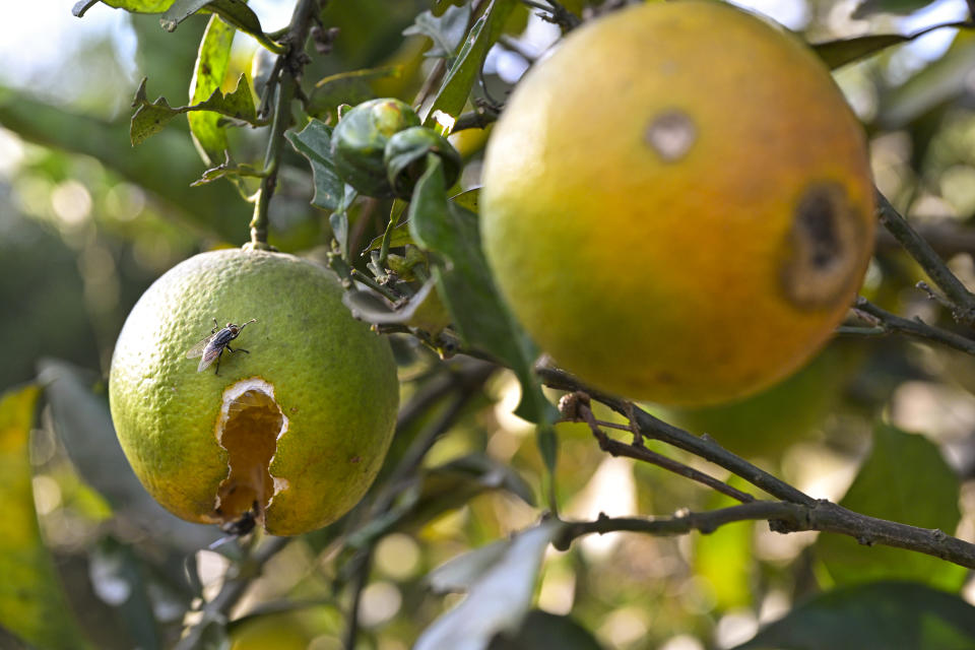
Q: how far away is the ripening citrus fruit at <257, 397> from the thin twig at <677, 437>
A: 102 mm
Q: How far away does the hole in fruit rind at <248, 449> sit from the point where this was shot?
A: 358 mm
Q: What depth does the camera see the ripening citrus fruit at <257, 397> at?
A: 331 mm
